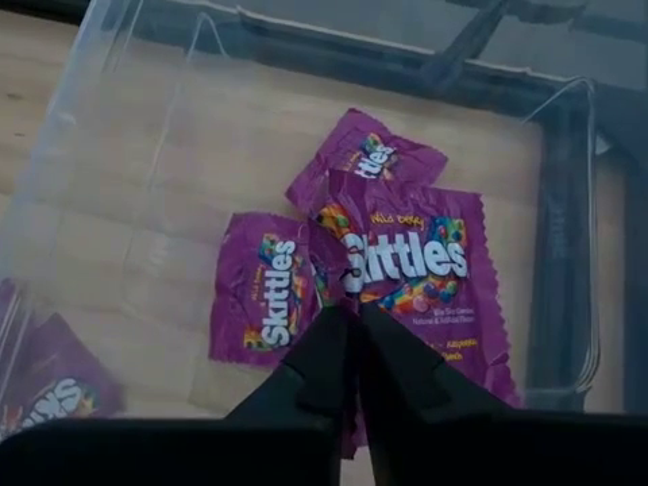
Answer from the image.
- Please tell me the depth of the surface at x=408, y=405 as seen from the camera. (Unit: millimeters) Leave out the unit.
= 62
- Camera-to-surface at x=596, y=208 range, in millimeters? Leave out the unit.
= 276
- What distance separates the surface at x=153, y=284 from the camera, in millimeters? Leave out the unit.
= 248
- Can you tell how far the surface at x=185, y=301 is from the camera, in millimeters? Leave out the unit.
= 247
- Camera-to-surface at x=10, y=311 range, in millimeters? Leave out the unit.
= 234
- Checking: how far is the surface at x=243, y=154 from my camera right now, in millimeters? Leave out the unit.
= 277
- I'd like the distance from the camera to the surface at x=11, y=119. (Unit: millimeters) Leave out the unit.
= 272
- Distance of the surface at x=596, y=208 relative to the surface at x=11, y=119, in millimeters? Leave out the unit.
= 372
